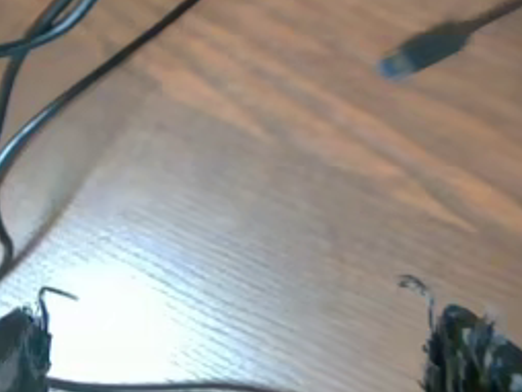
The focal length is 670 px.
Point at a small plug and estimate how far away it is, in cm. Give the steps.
Location: (436, 42)
Endpoints: (381, 71), (473, 25)
Size in the image = √((473 - 381)² + (71 - 25)²) = 103 px
Actual size ≈ 4.9 cm
Distance from the camera = focal length · actual size / size in the image = 670 · 4.9 / 103 = 31.9 cm
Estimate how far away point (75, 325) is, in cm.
34.9
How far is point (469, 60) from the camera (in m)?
0.32
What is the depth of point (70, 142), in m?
0.35
